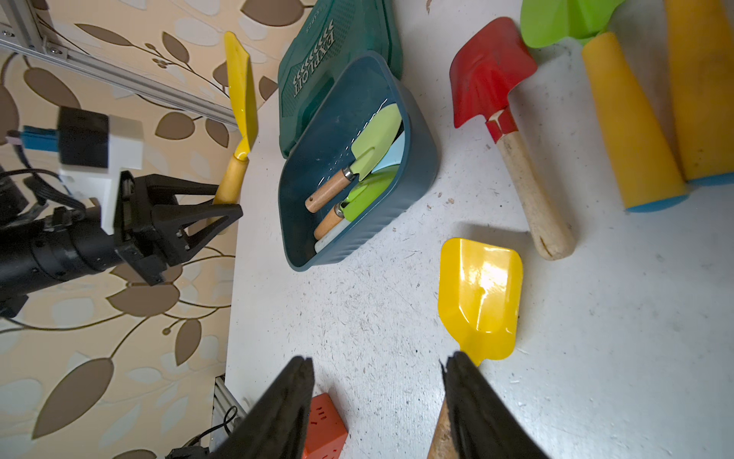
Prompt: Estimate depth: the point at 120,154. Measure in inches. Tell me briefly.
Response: Measured from the camera, the point at 120,154 is 7.6 inches away.

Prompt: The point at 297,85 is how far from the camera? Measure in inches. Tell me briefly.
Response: The point at 297,85 is at a depth of 15.8 inches.

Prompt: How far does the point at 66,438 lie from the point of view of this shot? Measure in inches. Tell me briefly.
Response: The distance between the lens and the point at 66,438 is 22.5 inches.

